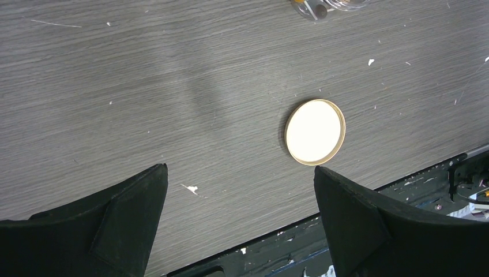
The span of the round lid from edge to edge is 8.5 centimeters.
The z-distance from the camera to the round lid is 32.1 centimeters.
